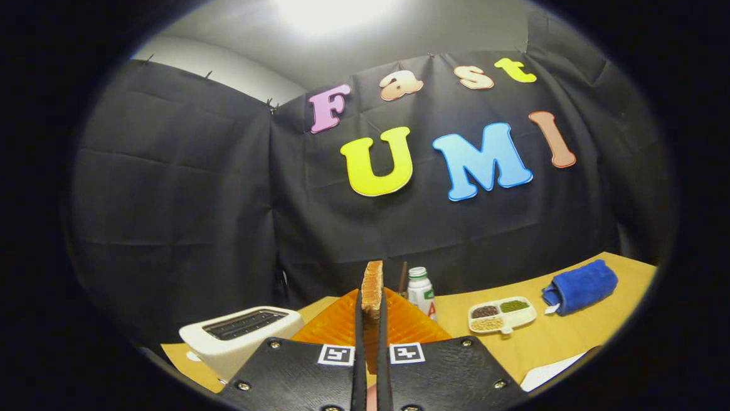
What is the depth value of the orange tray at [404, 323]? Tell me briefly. Looks like 9.2 centimetres.
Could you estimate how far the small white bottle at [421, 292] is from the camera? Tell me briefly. Around 34.0 centimetres.
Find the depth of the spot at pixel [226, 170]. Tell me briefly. Somewhere near 70.1 centimetres.
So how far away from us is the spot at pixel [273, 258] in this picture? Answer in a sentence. I'd estimate 83.1 centimetres.
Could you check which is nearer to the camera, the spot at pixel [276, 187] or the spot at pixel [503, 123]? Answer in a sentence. The spot at pixel [503, 123] is nearer the lens.
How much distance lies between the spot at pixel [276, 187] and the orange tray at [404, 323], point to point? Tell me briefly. Best guess: 92.4 centimetres.
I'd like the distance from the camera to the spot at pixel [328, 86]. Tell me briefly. About 90.3 centimetres from the camera.
